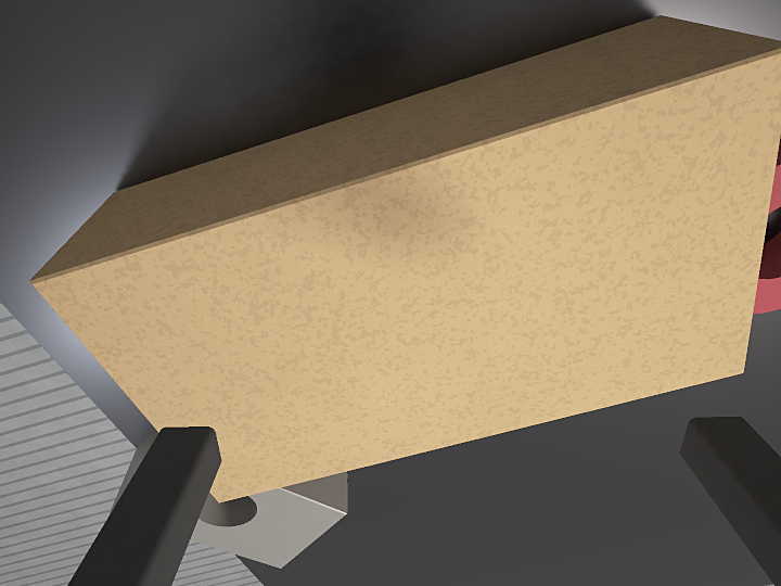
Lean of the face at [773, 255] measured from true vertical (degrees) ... 0°
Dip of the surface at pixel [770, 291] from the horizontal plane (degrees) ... 0°
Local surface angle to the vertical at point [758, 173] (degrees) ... 90°
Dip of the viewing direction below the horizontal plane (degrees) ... 55°
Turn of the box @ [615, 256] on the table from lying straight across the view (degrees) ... 16°
